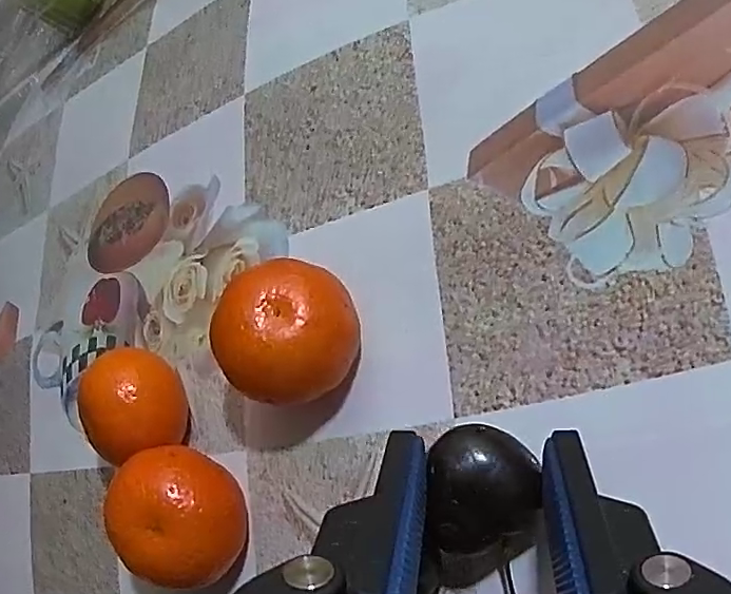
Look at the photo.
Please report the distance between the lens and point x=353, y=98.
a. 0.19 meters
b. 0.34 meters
a

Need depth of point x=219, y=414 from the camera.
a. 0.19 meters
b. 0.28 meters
a

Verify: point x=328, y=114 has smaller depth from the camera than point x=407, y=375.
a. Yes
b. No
b

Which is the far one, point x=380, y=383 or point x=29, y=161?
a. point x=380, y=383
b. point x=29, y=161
b

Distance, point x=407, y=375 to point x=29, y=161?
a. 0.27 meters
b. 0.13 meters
a

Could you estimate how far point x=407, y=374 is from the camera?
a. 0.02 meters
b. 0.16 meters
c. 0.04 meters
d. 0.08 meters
b

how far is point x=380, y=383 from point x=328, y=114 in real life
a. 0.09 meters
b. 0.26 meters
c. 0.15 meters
a

